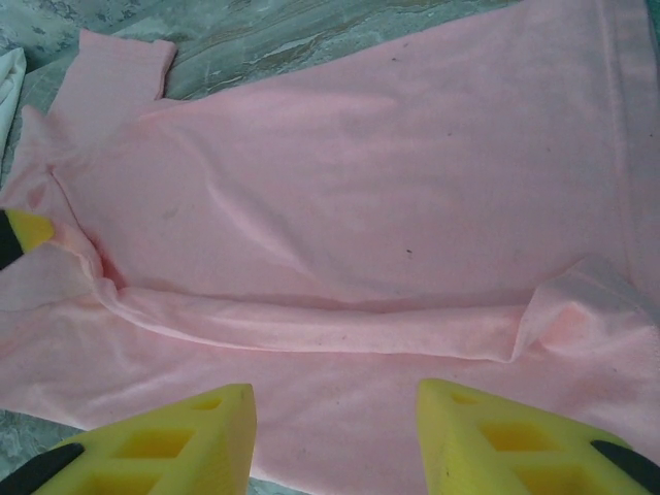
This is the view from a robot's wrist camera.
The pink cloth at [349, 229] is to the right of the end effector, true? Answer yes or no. yes
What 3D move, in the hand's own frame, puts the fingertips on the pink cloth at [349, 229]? 11 mm to the right, then 30 mm down, then 176 mm forward
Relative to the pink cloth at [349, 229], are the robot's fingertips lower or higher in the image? lower
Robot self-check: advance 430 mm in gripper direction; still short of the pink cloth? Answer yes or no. no
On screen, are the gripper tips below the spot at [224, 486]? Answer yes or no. no
